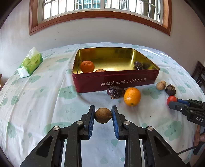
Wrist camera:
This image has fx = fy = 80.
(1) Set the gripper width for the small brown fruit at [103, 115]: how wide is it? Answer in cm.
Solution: Approximately 2.4 centimeters.
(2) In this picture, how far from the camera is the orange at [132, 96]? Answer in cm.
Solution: Approximately 13.7 centimeters.
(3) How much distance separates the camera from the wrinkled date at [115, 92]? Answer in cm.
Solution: Approximately 15.0 centimeters.
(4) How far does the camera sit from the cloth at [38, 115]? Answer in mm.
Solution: Approximately 122 millimeters.
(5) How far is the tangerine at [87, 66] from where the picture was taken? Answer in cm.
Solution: Approximately 20.5 centimeters.
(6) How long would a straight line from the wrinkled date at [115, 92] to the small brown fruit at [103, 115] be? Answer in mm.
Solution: Approximately 62 millimeters.
